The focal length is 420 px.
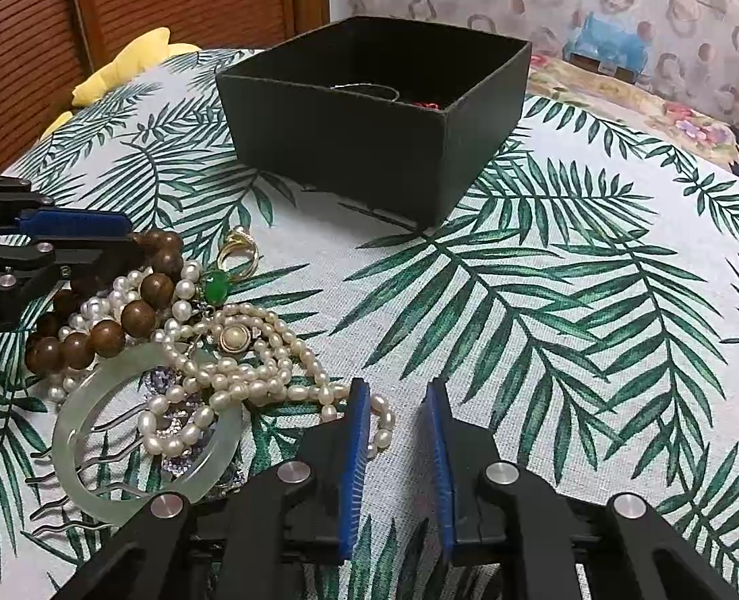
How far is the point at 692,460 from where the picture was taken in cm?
10.3

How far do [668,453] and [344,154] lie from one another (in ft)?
0.572

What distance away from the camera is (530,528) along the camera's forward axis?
0.061 meters

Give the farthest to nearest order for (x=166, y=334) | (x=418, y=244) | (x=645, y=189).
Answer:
(x=645, y=189) > (x=418, y=244) > (x=166, y=334)

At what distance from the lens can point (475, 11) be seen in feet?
5.370

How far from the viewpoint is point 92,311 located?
0.151 m

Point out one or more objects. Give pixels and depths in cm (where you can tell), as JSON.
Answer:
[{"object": "wire hair comb", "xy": [54, 505]}, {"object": "pearl strands", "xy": [268, 370]}, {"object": "bracelet", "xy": [126, 319]}, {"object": "green stone", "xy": [215, 286], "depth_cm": 15.7}, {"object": "pale jade bangle", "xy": [85, 444]}]

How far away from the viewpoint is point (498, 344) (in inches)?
5.55

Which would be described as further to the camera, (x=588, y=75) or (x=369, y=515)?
(x=588, y=75)

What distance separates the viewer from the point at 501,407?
0.126m

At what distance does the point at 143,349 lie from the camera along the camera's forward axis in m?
0.137

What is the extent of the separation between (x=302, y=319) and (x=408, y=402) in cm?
5.1

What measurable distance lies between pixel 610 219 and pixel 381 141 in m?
0.120

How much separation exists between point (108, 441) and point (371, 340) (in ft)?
0.348

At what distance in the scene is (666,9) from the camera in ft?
3.684

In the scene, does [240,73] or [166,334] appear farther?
[240,73]

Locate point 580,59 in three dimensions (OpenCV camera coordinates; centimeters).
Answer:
(90.5, -105.7, 142.3)

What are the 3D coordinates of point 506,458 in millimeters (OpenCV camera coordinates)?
(41, 49, 116)
